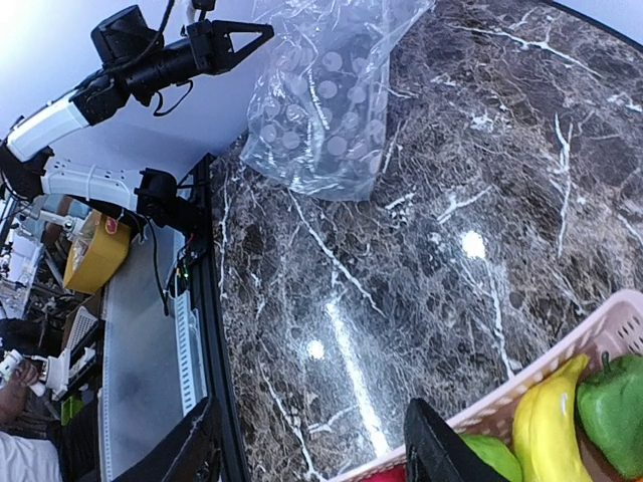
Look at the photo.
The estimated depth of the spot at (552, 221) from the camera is 27 cm.
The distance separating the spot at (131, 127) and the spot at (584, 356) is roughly 88 cm.
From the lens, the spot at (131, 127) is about 70 cm away.
